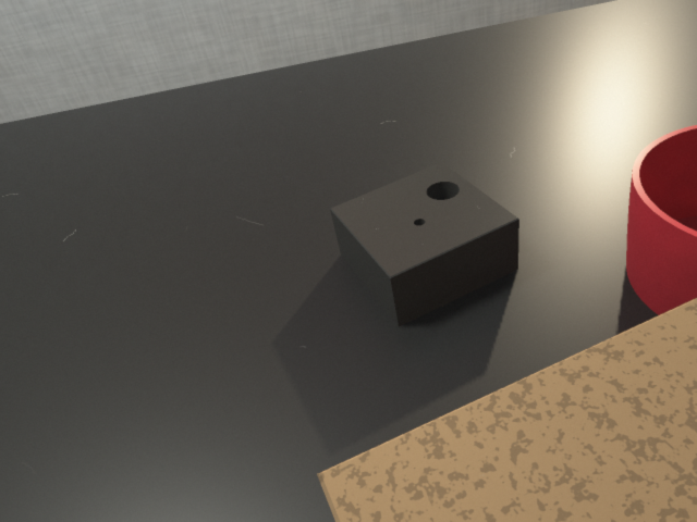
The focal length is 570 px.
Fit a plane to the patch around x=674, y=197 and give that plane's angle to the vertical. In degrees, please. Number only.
6
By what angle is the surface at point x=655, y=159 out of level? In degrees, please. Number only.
88
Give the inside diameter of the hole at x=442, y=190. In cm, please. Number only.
1.6
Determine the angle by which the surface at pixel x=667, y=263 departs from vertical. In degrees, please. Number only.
4
